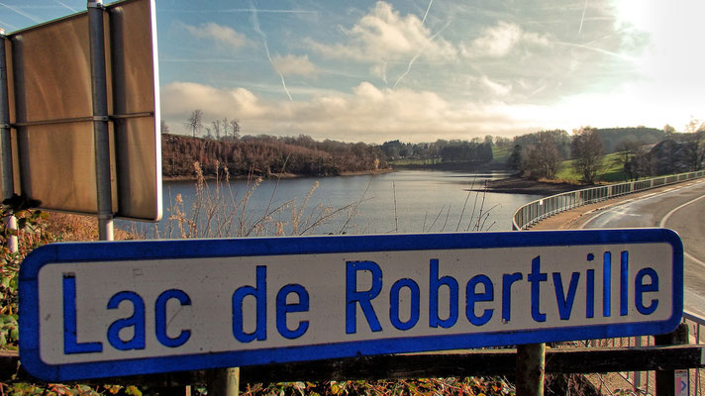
How far away from the viewer does the blue letter on sign @ [71, 322] sit in mm? Tell me briefly.
From the lens, the blue letter on sign @ [71, 322] is about 1059 mm away.
What's the depth of the blue sign border @ [326, 248] in this frame in mm? Tell me briefly.
The camera is separated from the blue sign border @ [326, 248] by 1133 mm.
What's the physical length of the blue sign border @ [326, 248] in mm? Tell me briefly.
The longest side of the blue sign border @ [326, 248] is approximately 1478 mm.
How long is the blue letter on sign @ [71, 322] in mm? Tell me briefly.
The span of the blue letter on sign @ [71, 322] along its longest direction is 168 mm.
